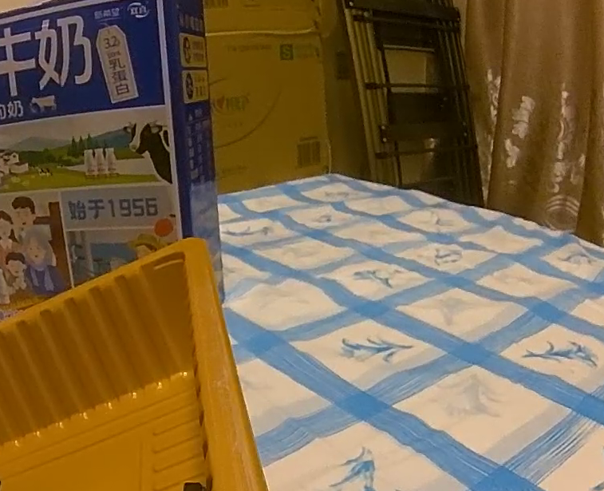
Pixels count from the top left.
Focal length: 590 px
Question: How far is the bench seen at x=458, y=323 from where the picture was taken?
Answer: Roughly 19.0 in.

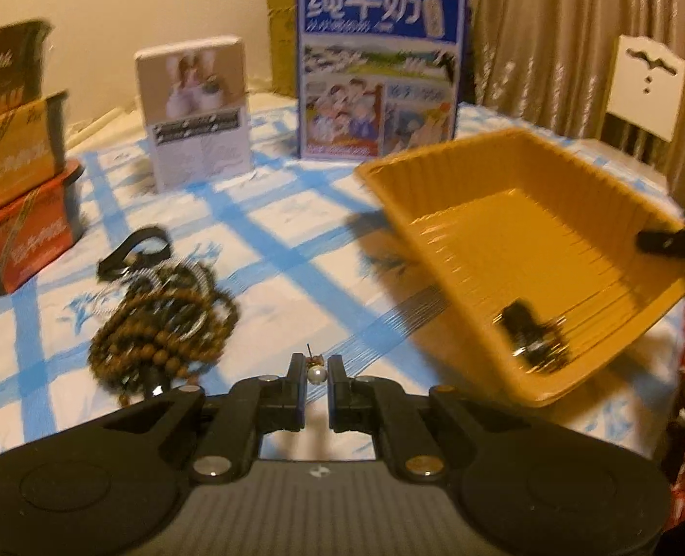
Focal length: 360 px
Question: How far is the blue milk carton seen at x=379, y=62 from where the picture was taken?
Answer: Roughly 16.3 in.

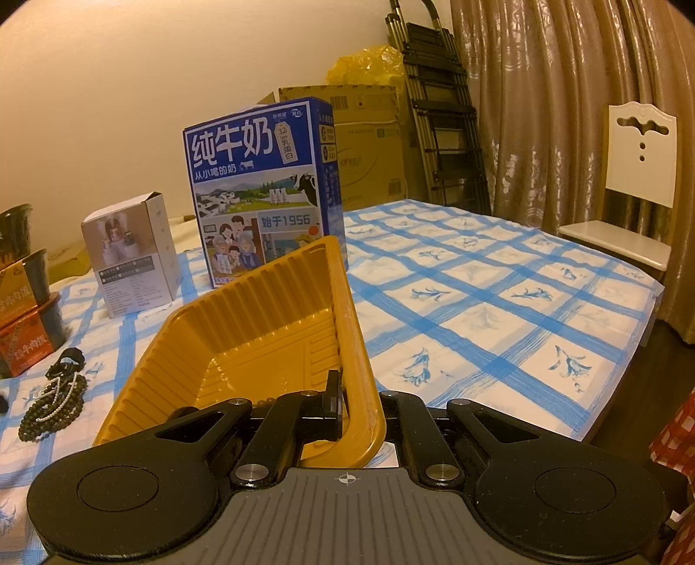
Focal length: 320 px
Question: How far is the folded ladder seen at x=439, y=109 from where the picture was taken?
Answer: Roughly 54.3 in.

